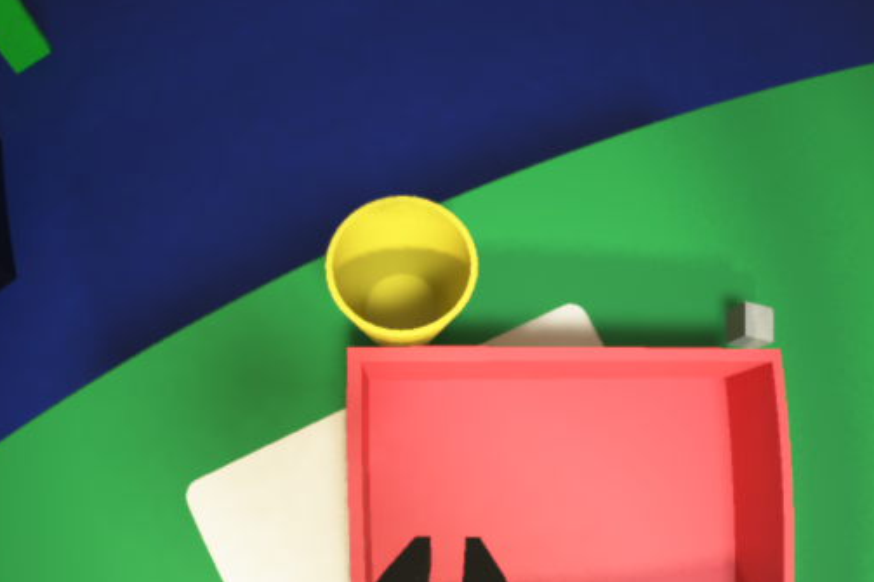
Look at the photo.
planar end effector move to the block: 7.6 in right; 0.7 in up.
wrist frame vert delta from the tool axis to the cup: 2.1 in up.
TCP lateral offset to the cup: 1.7 in left.
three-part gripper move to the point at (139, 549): 8.3 in left; 4.1 in down; 4.6 in forward.
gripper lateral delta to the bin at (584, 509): 2.8 in right.
